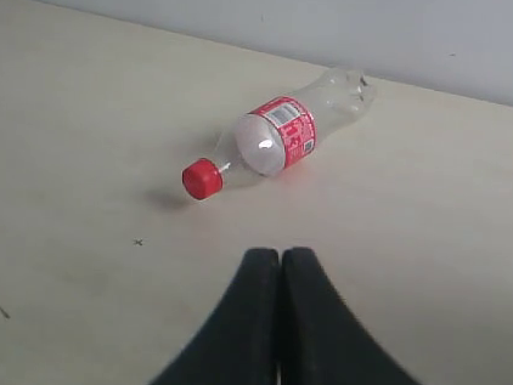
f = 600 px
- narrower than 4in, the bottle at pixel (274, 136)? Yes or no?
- yes
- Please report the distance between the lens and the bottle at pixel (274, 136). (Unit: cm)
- about 53.0cm
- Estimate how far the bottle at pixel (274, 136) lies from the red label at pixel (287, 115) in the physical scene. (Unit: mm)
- about 27mm
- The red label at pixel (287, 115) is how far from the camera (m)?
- about 0.544m
